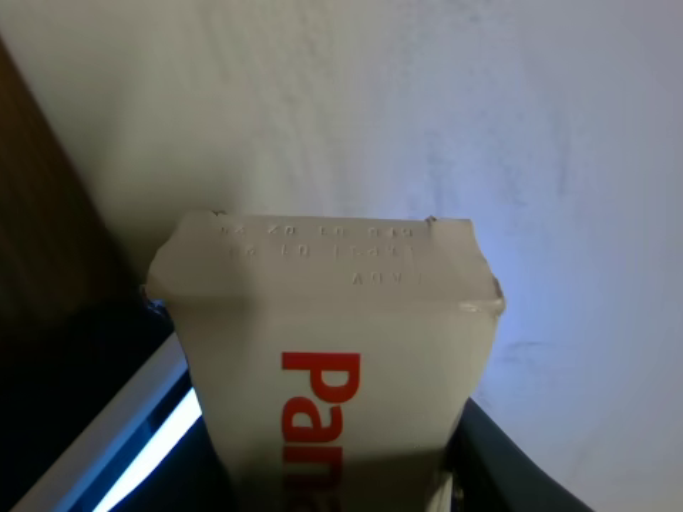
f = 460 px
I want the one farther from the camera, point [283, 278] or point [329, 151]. point [329, 151]
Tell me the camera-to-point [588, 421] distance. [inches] around 7.8 inches
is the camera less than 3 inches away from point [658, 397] no
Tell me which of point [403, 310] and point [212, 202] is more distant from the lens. point [212, 202]
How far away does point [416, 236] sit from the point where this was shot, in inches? around 2.6 inches
